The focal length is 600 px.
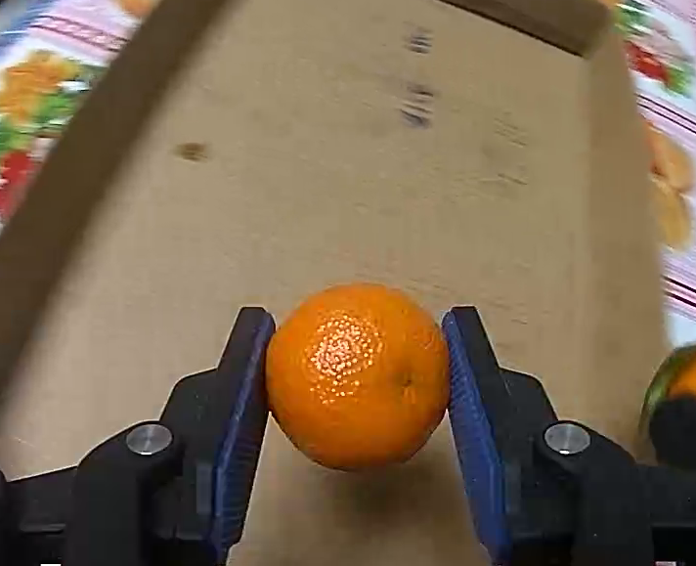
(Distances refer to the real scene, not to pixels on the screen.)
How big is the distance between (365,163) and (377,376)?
0.15 metres

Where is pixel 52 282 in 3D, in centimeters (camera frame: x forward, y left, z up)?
(18.6, 9.9, -0.3)

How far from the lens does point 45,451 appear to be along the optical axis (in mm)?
163

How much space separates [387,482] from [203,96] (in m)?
0.17

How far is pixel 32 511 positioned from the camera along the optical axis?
7.5 centimetres

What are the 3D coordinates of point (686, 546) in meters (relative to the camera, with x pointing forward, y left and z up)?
(0.071, -0.047, -0.040)

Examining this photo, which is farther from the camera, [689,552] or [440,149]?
[440,149]

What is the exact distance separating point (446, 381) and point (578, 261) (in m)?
0.15

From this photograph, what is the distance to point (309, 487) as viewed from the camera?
0.18 meters

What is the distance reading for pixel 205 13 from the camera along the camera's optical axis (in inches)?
10.02

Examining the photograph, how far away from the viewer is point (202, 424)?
9.3cm

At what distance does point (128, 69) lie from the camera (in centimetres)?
20.7

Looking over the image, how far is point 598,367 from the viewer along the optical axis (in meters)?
0.21

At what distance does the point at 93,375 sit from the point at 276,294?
2.63 inches

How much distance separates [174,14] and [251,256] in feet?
0.38

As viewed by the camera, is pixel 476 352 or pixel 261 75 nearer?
pixel 476 352

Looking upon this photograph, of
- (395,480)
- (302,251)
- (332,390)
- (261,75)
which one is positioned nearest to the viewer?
(332,390)

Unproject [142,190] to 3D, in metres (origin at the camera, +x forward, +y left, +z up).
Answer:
(0.209, 0.075, 0.032)

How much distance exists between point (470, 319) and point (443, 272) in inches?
4.13

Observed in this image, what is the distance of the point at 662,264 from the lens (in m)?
0.20

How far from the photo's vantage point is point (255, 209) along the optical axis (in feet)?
0.71

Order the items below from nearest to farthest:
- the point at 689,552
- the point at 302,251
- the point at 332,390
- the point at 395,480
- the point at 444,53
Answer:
the point at 689,552
the point at 332,390
the point at 395,480
the point at 302,251
the point at 444,53
